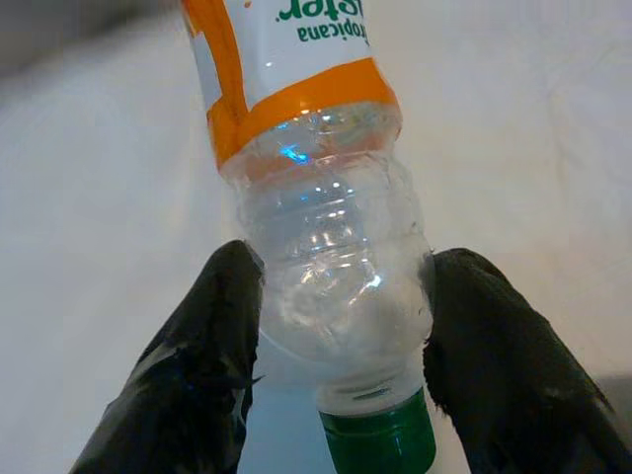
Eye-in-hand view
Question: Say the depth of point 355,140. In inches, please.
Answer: 4.0 in.

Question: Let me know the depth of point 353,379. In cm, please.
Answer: 9.7 cm.

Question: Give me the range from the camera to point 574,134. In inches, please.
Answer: 9.3 in.

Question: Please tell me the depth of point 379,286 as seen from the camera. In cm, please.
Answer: 9.5 cm.

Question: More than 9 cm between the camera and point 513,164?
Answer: Yes.

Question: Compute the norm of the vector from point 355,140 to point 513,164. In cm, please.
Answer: 15.9 cm.

